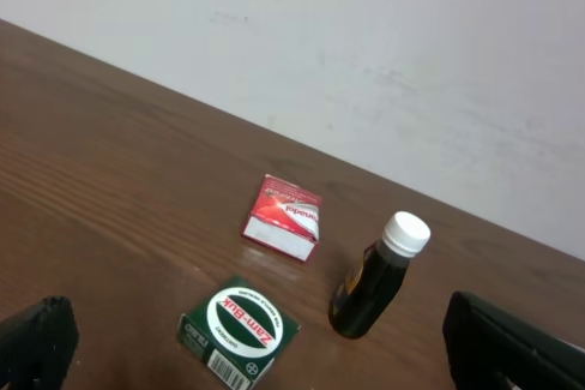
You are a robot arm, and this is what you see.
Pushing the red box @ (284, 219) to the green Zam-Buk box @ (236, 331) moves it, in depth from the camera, closer
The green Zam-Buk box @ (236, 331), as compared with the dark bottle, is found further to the left in the image.
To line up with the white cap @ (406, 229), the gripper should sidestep right.
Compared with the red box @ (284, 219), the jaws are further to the left in the image.
